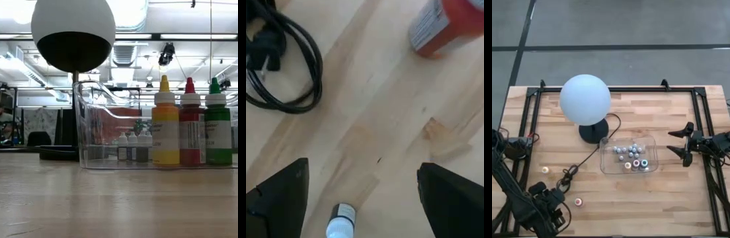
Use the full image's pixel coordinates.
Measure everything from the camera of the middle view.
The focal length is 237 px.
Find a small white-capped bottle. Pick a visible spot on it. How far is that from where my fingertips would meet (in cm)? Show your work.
Where the fingertips would meet: pixel (366, 170), depth ≈ 11.0 cm
Small white-capped bottle: pixel (341, 228), depth ≈ 16.8 cm
Ahead = object depth - fingertip depth = 16.8 - 11.0 = 5.8 cm
Right of the fingertips ≈ -1.2 cm
Down from the fingertips ≈ 5.2 cm
Straight-line distance = √(ahead² + right² + down²) = √(5.8² + (-1.2)² + 5.2²) = 7.9 cm
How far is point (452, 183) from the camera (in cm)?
8.0
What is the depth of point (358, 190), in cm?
19.9
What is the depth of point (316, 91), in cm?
17.8
